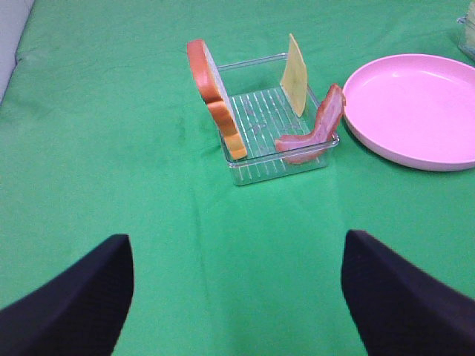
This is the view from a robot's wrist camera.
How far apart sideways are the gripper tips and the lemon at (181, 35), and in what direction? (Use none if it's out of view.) none
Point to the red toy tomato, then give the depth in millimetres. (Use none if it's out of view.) none
